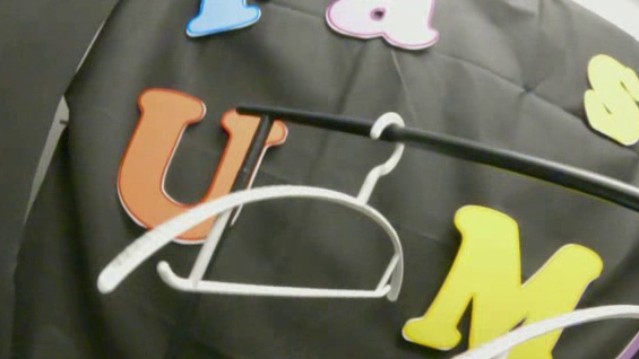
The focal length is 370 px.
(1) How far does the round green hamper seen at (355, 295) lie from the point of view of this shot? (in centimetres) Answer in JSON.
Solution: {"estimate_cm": null}
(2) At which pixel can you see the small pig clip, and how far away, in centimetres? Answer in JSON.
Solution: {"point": null, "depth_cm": null}
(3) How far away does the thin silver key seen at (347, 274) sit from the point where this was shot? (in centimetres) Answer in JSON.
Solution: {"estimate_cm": null}
